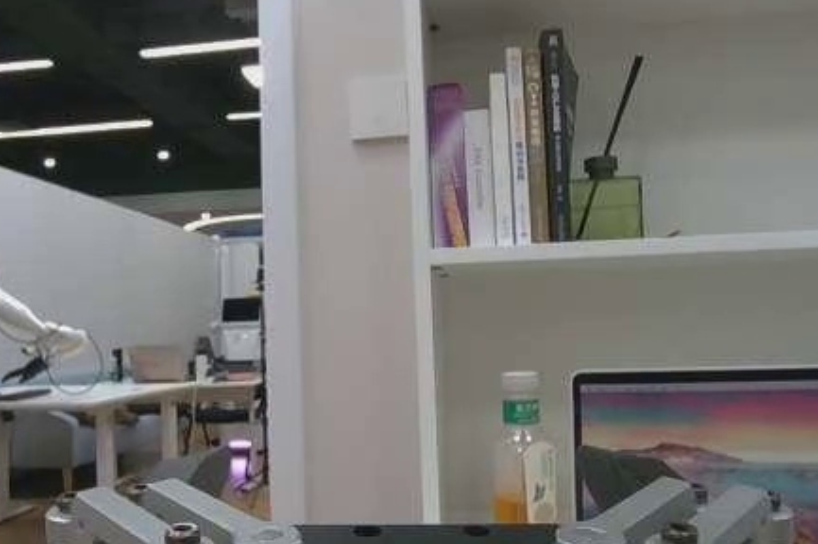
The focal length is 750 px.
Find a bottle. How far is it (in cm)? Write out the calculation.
Location: (526, 459)
Edge pixels: (497, 447), (552, 447)
Span in the image = 552 - 497 = 55 px
Physical span: about 6.0 cm
Distance from the camera = focal length * physical span / span in the image = 750 * 6.0 / 55 = 81.8 cm
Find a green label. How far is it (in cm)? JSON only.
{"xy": [518, 410], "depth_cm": 82.0}
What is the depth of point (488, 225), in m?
0.88
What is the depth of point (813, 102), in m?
0.99
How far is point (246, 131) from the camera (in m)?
7.32
